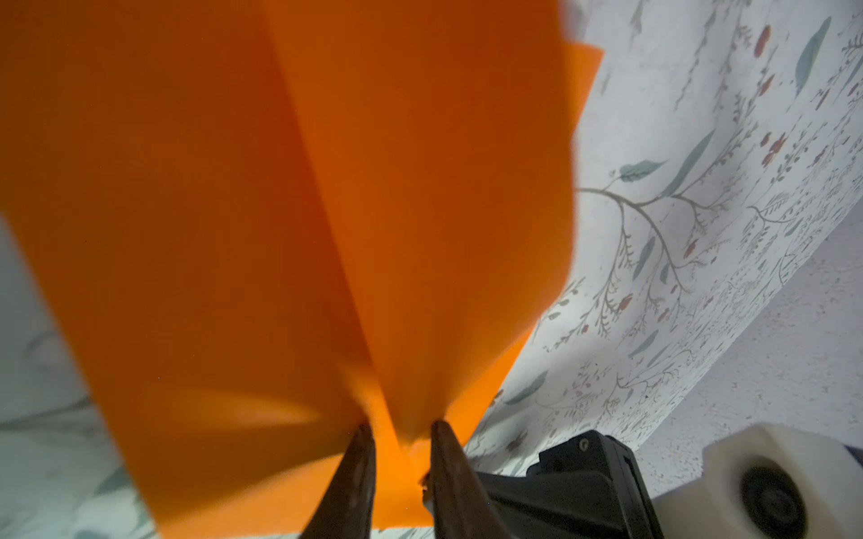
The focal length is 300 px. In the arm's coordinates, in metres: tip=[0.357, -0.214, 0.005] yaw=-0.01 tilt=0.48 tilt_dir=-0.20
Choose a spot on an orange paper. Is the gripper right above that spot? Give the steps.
Orange paper: at (235, 330)
Spot straight below the gripper: (398, 431)
Offset right in the image ≈ -0.033 m
Offset up in the image ≈ 0.053 m
Image right, in the arm's axes = (cos(yaw), sin(yaw)) = (cos(-0.01), sin(-0.01)) = (1.000, -0.010)
Image up, in the arm's axes = (-sin(yaw), cos(yaw)) = (0.010, 1.000)
Move = offset right × image right + offset up × image up = -0.033 × (1.000, -0.010) + 0.053 × (0.010, 1.000) = (-0.032, 0.053) m
New position = tip + move = (0.357, -0.214) + (-0.032, 0.053) = (0.325, -0.161) m
Distance to move = √((-0.032)² + 0.053²) = 0.062 m
Lined up (within 0.02 m)? 0.062 ≥ 0.02, so no
